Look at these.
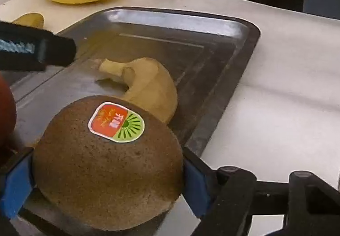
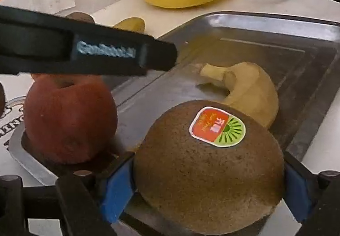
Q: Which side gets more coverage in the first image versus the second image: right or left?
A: Right
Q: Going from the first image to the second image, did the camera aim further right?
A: No
